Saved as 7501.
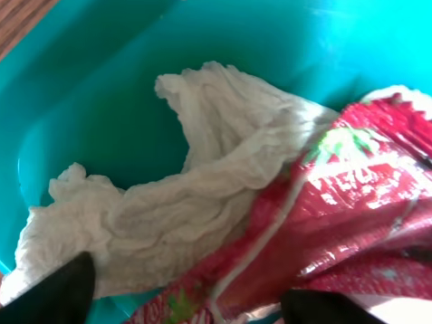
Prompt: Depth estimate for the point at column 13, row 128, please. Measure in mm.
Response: About 92 millimeters.

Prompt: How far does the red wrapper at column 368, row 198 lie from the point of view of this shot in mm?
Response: About 71 millimeters.

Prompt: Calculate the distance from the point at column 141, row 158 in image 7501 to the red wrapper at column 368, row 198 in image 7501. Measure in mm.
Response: About 68 millimeters.

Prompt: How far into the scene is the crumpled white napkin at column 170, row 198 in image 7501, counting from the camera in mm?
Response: About 85 millimeters.

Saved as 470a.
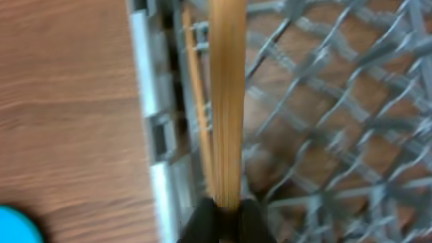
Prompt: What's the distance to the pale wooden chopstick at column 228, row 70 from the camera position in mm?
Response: About 70 millimeters.

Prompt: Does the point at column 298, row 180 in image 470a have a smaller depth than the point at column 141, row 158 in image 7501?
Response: No.

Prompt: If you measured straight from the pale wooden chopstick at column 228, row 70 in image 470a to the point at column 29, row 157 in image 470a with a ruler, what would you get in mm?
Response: About 310 millimeters.

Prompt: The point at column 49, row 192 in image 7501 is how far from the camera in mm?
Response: About 101 millimeters.

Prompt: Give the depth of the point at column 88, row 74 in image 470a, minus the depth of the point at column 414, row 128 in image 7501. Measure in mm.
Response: 239 millimeters.

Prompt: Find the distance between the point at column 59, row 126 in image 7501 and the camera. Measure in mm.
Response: About 96 millimeters.

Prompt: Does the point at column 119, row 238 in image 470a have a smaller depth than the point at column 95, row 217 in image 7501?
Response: No.

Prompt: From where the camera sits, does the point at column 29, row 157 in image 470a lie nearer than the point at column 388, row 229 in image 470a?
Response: No.

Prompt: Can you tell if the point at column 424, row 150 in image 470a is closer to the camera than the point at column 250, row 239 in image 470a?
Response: No.

